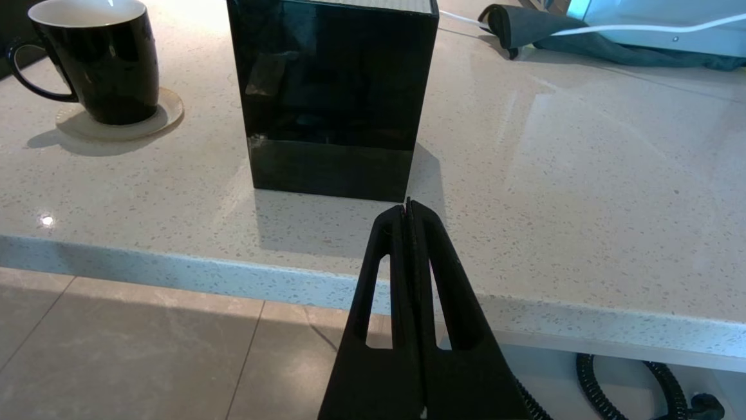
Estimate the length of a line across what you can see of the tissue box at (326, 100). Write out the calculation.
Real size ~ 12.4 cm
Edge pixels: (241, 100), (422, 100)
Size in the image = 422 - 241 = 181 px
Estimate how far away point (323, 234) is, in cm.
32.1
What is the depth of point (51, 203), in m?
0.325
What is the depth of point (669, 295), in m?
0.312
